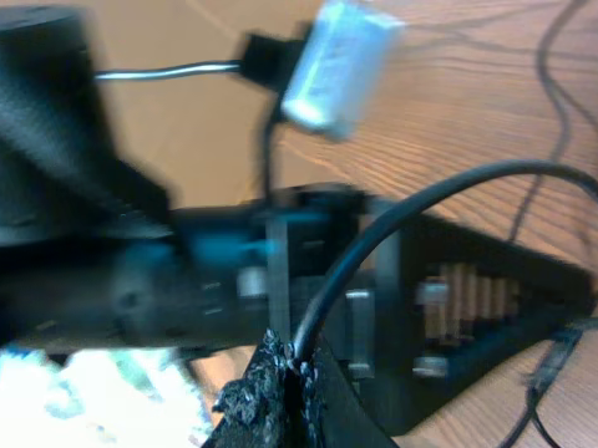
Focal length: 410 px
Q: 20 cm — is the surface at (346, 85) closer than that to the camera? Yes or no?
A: Yes.
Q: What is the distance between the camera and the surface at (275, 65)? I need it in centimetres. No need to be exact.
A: Around 14 cm.
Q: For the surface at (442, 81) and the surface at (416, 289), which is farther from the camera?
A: The surface at (442, 81).
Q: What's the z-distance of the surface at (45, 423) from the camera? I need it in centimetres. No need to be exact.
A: Around 85 cm.
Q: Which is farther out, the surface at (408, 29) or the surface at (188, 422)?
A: The surface at (188, 422).
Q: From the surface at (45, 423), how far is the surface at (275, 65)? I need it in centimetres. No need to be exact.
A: Around 102 cm.
